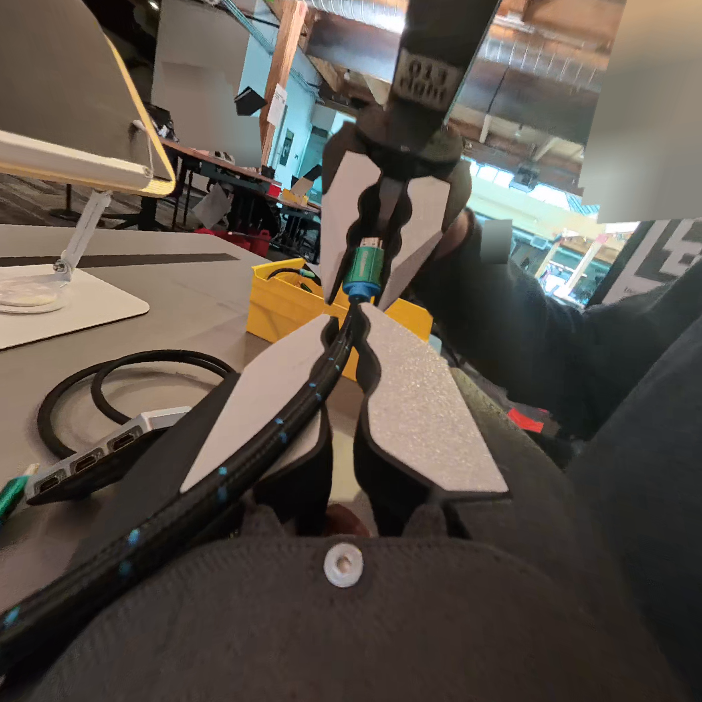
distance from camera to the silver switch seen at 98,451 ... 18cm
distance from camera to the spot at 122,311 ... 42cm
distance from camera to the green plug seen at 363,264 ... 16cm
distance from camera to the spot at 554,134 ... 356cm
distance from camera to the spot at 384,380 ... 9cm
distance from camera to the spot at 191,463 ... 7cm
